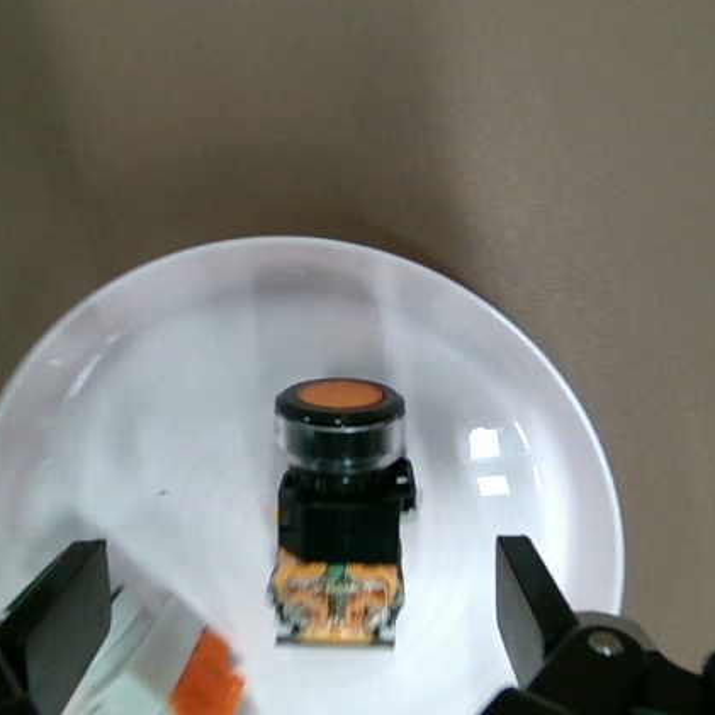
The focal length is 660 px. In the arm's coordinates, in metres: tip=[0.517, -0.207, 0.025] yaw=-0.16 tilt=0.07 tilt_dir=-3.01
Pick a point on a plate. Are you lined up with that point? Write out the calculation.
Plate: pixel (510, 393)
Spot straight below the gripper: (304, 539)
Gap right in the picture ≈ 0.055 m
Gap up in the picture ≈ 0.033 m
Picture right, in the arm's axes = (cos(yaw), sin(yaw)) = (cos(-0.16), sin(-0.16)) = (0.987, -0.159)
Picture up, in the arm's axes = (-sin(yaw), cos(yaw)) = (0.159, 0.987)
Move = gap right · picture right + gap up · picture up = 0.055 · (0.987, -0.159) + 0.033 · (0.159, 0.987) = (0.060, 0.024) m
New position = tip + move = (0.517, -0.207) + (0.060, 0.024) = (0.577, -0.183) m
Length of the move = √(0.060² + 0.024²) = 0.065 m
Lined up (within 0.02 m)? 0.065 ≥ 0.02, so no
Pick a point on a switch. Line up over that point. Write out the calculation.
Switch: pixel (338, 486)
Spot straight below the gripper: (304, 539)
Gap right in the picture ≈ 0.009 m
Gap up in the picture ≈ 0.015 m
Picture right, in the arm's axes = (cos(yaw), sin(yaw)) = (cos(-0.16), sin(-0.16)) = (0.987, -0.159)
Picture up, in the arm's axes = (-sin(yaw), cos(yaw)) = (0.159, 0.987)
Move = gap right · picture right + gap up · picture up = 0.009 · (0.987, -0.159) + 0.015 · (0.159, 0.987) = (0.011, 0.013) m
New position = tip + move = (0.517, -0.207) + (0.011, 0.013) = (0.528, -0.194) m
Length of the move = √(0.011² + 0.013²) = 0.017 m
Already lined up (within 0.02 m)? 0.017 < 0.02, so yes
